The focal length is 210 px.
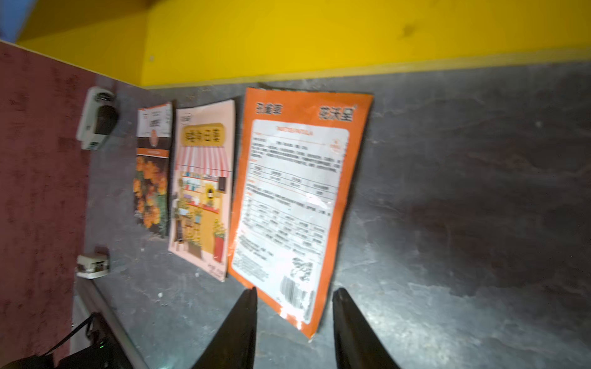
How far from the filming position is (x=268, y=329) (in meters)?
0.187

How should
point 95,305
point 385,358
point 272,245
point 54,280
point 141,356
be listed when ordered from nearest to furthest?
point 385,358 → point 272,245 → point 141,356 → point 95,305 → point 54,280

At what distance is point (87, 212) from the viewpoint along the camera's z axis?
0.510 m

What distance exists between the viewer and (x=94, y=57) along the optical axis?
0.270 m

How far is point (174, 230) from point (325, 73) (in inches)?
9.89

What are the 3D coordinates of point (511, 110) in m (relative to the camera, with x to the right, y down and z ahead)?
(0.105, -0.034, 0.104)

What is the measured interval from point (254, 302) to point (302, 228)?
0.079m

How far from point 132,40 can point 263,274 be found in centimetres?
36.0

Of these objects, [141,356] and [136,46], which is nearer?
[136,46]

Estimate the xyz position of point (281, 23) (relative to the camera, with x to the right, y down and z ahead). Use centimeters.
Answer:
(-1.2, -12.3, 17.0)

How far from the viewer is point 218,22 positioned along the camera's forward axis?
0.701 ft

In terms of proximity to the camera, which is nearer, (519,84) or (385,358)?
(385,358)

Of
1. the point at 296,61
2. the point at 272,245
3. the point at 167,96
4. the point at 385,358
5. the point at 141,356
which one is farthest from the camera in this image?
the point at 141,356

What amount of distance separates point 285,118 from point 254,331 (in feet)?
0.454

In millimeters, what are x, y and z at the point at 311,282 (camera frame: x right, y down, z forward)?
(12, 70, 162)

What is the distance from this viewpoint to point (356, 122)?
14.2 cm

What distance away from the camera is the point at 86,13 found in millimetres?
255

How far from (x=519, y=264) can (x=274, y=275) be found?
15.1cm

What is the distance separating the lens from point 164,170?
29.1 cm

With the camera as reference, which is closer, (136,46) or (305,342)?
(305,342)

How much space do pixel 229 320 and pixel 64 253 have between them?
2.490 ft

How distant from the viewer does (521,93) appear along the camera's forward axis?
10.2cm

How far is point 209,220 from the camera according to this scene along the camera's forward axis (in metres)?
0.234
